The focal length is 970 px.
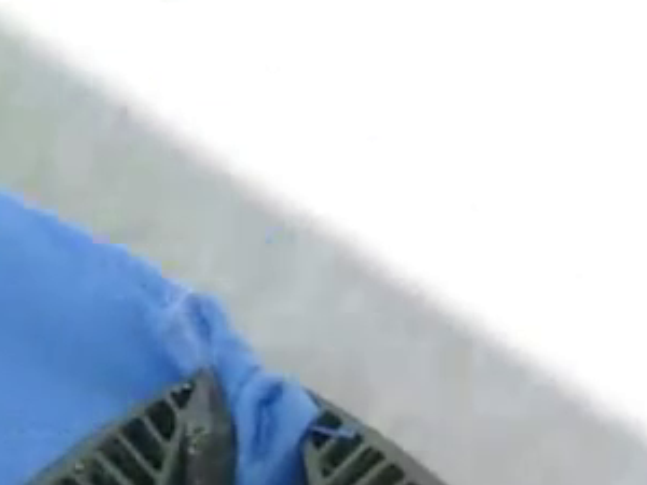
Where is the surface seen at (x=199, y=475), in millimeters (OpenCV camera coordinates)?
(-15, 28, 117)

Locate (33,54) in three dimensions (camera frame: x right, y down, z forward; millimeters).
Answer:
(-146, -95, 491)

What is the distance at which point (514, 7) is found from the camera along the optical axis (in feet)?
1.509

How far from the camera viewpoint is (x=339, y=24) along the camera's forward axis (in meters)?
0.472

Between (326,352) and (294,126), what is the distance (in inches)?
4.69

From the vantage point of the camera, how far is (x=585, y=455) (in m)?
0.551

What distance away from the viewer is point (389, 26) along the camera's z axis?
47.1 centimetres

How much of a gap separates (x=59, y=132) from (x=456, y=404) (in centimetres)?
24.9

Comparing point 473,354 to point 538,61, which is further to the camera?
point 473,354

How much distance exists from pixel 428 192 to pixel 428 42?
0.272 ft

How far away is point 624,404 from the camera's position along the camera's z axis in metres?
0.569

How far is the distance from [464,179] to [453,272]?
0.059 meters

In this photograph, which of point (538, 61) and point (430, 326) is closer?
point (538, 61)

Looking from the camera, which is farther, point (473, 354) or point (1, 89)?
point (473, 354)

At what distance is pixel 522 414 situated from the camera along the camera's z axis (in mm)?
542

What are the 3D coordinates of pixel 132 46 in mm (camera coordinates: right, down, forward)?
(-97, -100, 495)

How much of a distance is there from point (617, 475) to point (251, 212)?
25.8 centimetres

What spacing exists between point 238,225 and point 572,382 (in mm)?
217

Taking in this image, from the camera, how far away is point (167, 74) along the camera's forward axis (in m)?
0.502

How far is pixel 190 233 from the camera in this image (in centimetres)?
48.8

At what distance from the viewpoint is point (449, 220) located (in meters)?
0.522
